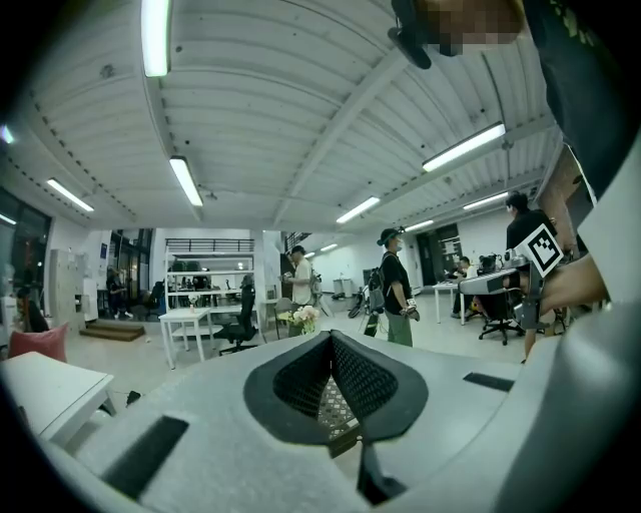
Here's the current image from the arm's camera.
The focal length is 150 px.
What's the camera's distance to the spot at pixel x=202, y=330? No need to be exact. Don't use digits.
two hundred forty-eight centimetres
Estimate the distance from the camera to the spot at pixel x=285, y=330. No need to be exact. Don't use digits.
three hundred fifteen centimetres
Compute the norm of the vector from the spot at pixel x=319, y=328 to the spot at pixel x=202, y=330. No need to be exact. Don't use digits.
two hundred fifty-six centimetres
